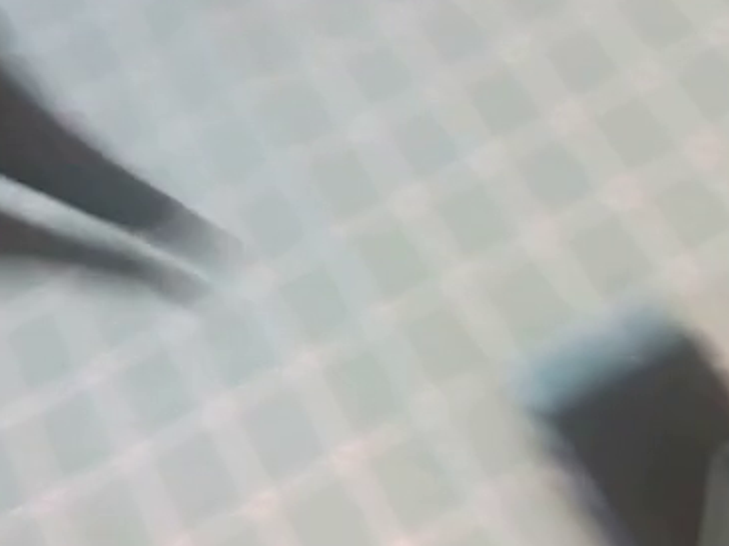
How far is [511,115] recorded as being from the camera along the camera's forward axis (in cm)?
55.4

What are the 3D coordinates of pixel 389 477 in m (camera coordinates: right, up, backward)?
(0.010, -0.081, -0.480)

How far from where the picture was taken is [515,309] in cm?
50.7

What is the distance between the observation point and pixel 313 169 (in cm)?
55.5

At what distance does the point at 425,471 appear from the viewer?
0.479 meters

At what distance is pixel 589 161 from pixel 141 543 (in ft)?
0.823

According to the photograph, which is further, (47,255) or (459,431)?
(459,431)

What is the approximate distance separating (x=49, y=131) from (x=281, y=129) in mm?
351

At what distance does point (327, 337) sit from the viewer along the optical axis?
0.514 m

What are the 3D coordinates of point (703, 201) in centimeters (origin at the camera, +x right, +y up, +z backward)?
(14.3, 3.0, -51.8)

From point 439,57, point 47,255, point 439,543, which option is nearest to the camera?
point 47,255

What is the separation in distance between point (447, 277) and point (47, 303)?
179mm

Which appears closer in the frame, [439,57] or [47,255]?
[47,255]

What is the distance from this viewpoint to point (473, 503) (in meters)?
0.470

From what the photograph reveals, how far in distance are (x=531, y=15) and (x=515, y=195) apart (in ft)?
0.323

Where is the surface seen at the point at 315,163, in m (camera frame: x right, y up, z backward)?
(-0.022, 0.050, -0.557)

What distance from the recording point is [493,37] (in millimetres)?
576

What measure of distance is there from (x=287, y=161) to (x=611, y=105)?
0.485 ft

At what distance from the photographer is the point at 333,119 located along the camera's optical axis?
56.7 centimetres

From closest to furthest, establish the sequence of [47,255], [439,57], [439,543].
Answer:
[47,255] → [439,543] → [439,57]

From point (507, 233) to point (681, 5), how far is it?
141 millimetres

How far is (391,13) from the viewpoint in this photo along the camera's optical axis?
59.2 centimetres

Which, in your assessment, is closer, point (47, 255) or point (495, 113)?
point (47, 255)
